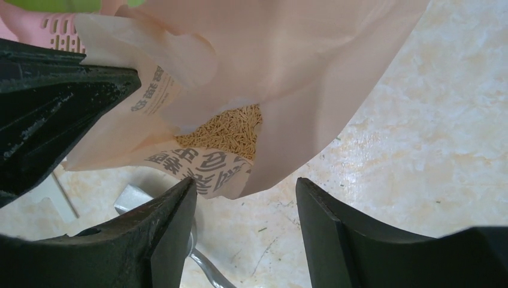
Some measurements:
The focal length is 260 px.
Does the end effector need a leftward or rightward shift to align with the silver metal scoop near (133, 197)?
Left

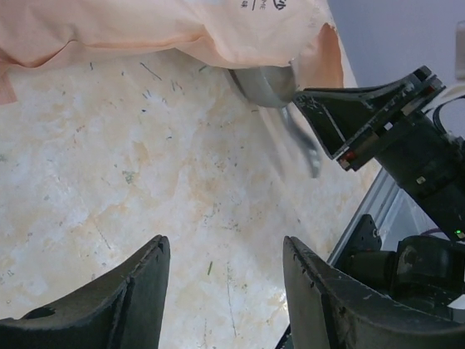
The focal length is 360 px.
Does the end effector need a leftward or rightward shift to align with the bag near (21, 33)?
Left

